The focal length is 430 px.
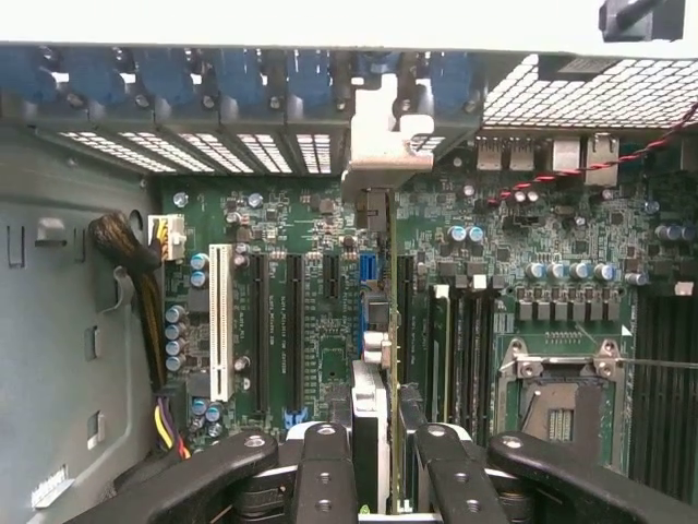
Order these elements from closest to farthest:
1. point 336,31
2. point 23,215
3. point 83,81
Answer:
1. point 336,31
2. point 83,81
3. point 23,215

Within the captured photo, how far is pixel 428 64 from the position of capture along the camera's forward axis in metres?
0.127

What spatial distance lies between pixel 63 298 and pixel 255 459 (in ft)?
0.395

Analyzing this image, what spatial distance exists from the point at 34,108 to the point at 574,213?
0.256 m

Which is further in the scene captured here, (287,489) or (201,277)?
(201,277)

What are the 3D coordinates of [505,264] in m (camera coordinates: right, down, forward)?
(0.091, -0.002, 0.248)

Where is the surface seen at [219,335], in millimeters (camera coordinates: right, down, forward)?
(-70, 37, 234)

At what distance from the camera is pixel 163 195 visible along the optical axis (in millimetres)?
240

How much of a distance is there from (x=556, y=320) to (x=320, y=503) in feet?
0.712

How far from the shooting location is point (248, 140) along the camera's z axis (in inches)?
6.17

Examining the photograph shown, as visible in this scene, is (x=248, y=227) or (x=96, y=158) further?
(x=248, y=227)

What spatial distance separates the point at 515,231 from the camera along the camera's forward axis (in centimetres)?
24.7

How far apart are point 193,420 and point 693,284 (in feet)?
0.936

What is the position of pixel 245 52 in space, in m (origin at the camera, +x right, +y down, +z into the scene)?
(-0.027, -0.057, 0.113)

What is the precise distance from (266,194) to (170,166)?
53mm

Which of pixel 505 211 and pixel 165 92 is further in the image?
pixel 505 211

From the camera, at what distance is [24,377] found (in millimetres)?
145

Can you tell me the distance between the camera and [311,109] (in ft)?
0.436

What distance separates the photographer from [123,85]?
0.416 feet

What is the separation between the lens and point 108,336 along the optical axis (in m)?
0.200

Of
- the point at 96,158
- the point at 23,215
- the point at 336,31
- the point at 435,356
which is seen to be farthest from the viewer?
the point at 435,356

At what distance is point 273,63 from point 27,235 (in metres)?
0.102

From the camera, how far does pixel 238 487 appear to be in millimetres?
91
